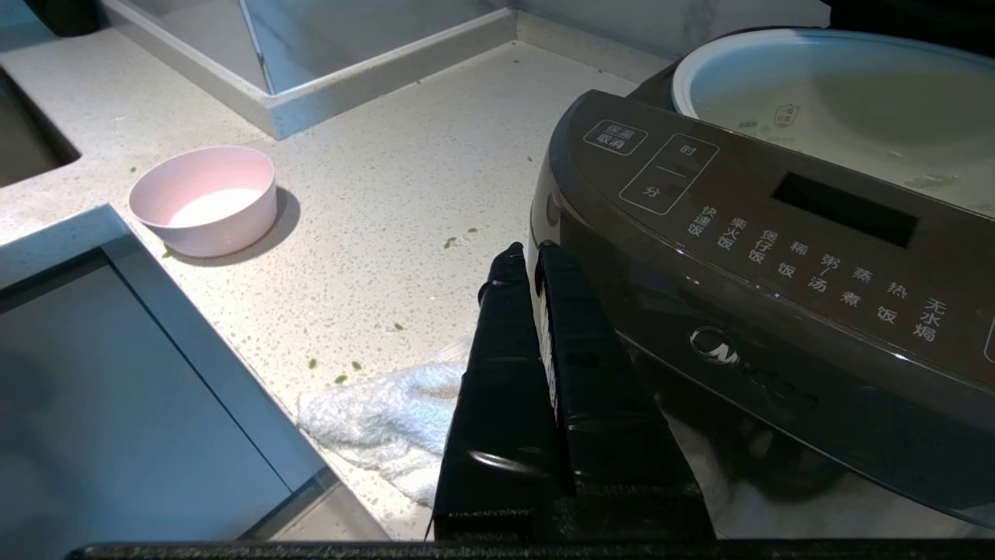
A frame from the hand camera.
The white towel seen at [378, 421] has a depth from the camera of 30.0 centimetres.
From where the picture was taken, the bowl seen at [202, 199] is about 47.8 centimetres away.
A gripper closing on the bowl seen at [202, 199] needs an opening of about 11.6 centimetres.
